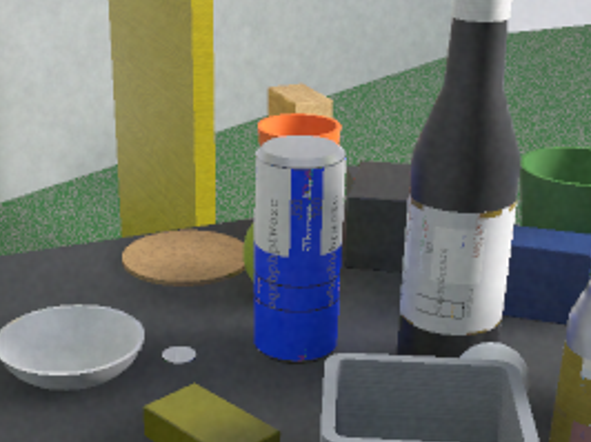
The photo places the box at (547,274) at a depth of 71.1 cm.
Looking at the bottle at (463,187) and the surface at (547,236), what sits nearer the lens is the bottle at (463,187).
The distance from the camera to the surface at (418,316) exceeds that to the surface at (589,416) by 9.8 cm.
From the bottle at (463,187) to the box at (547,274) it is 15.6 cm.
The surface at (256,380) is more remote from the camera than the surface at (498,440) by 9.0 cm.
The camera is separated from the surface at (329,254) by 63.8 cm.
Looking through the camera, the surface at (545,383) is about 64.8 cm away.
